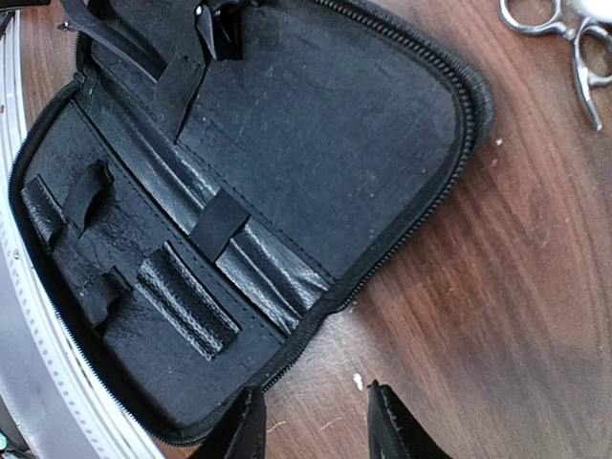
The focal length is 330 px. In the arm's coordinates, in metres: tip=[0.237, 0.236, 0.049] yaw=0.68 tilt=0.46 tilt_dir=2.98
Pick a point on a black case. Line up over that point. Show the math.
Black case: at (207, 203)
Going straight down, the gripper lands at: (345, 350)
Offset right in the picture ≈ -0.057 m
Offset up in the picture ≈ 0.063 m
Picture right, in the arm's axes = (cos(yaw), sin(yaw)) = (cos(0.68), sin(0.68)) = (0.778, 0.629)
Picture up, in the arm's axes = (-sin(yaw), cos(yaw)) = (-0.629, 0.778)
Move = offset right × picture right + offset up × picture up = -0.057 × (0.778, 0.629) + 0.063 × (-0.629, 0.778) = (-0.084, 0.013) m
Goal = tip + move = (0.237, 0.236) + (-0.084, 0.013) = (0.153, 0.249) m
Distance to move = √((-0.084)² + 0.013²) = 0.085 m
Already lined up (within 0.02 m)? 0.085 ≥ 0.02, so no
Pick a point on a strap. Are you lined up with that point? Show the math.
Strap: at (224, 215)
Going straight down, the gripper lands at: (345, 350)
Offset right in the picture ≈ -0.048 m
Offset up in the picture ≈ 0.057 m
Picture right, in the arm's axes = (cos(yaw), sin(yaw)) = (cos(0.68), sin(0.68)) = (0.778, 0.629)
Picture up, in the arm's axes = (-sin(yaw), cos(yaw)) = (-0.629, 0.778)
Move = offset right × picture right + offset up × picture up = -0.048 × (0.778, 0.629) + 0.057 × (-0.629, 0.778) = (-0.073, 0.014) m
Goal = tip + move = (0.237, 0.236) + (-0.073, 0.014) = (0.164, 0.250) m
Distance to move = √((-0.073)² + 0.014²) = 0.074 m
Lined up (within 0.02 m)? 0.074 ≥ 0.02, so no
